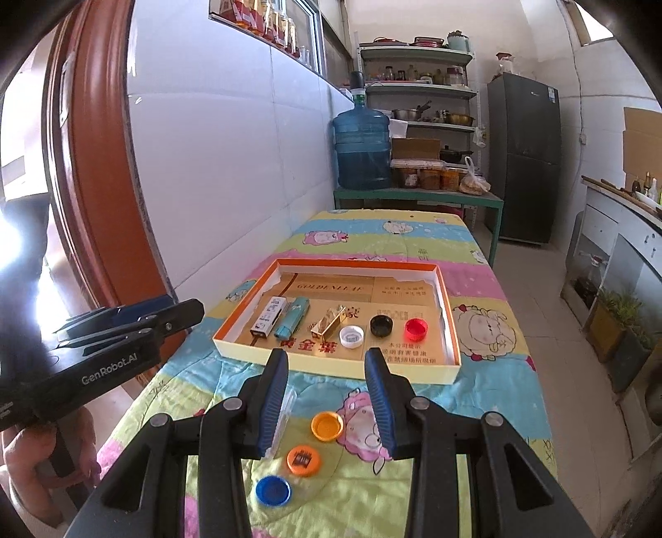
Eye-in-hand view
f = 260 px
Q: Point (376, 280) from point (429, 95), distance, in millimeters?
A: Just about 2323 mm.
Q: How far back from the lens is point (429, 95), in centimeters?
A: I'd estimate 169.9 cm.
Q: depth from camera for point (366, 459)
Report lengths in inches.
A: 7.7 in or so.
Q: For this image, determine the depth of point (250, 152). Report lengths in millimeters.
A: Maybe 481 mm.
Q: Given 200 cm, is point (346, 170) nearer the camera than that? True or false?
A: true
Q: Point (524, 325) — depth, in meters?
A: Somewhere near 0.981 m.
